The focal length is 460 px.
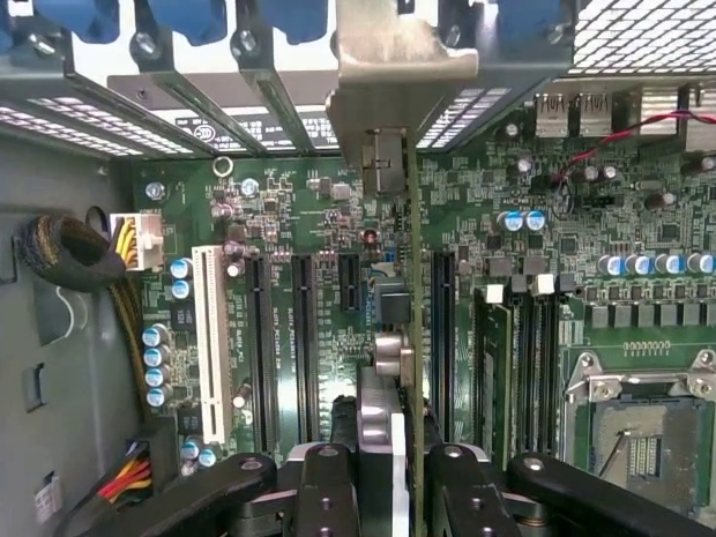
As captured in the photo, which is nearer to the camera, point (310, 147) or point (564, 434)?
point (310, 147)

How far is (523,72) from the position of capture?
9.5 cm

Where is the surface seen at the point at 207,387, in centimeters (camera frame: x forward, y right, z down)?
(19.5, -6.5, 5.1)

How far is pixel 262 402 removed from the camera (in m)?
0.206

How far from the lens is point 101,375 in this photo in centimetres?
18.3

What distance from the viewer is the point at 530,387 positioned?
20.6cm

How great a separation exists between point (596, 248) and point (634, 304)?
31 mm

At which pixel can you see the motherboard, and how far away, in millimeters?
(300, 221), 202 millimeters

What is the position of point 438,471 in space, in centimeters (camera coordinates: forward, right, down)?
(9.8, 1.8, 4.4)

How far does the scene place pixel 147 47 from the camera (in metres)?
0.090

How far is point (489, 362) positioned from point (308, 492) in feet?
0.406

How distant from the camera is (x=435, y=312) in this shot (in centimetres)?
20.1

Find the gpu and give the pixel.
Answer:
[412, 280]

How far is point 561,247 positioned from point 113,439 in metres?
0.213

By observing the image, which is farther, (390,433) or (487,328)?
(487,328)

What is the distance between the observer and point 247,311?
7.97 inches

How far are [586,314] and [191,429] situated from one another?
0.615 feet

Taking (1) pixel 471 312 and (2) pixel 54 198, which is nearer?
(2) pixel 54 198

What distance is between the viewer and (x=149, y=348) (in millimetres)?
200
